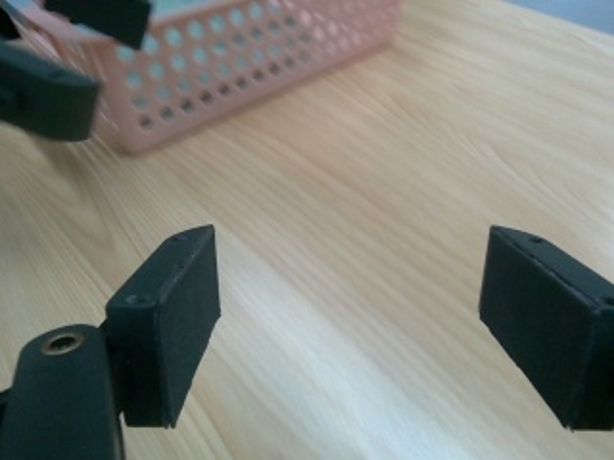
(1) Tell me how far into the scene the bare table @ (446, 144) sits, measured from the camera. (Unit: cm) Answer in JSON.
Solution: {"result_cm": 29.3}
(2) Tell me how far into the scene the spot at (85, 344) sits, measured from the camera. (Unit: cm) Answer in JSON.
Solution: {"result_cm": 6.3}
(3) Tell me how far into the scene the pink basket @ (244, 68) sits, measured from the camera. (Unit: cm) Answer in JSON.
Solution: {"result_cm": 30.1}
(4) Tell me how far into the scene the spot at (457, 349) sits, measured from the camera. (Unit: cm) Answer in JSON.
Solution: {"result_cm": 18.8}
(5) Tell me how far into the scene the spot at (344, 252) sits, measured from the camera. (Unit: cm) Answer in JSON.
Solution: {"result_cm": 22.6}
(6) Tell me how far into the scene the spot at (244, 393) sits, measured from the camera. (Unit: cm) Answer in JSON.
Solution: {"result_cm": 17.4}
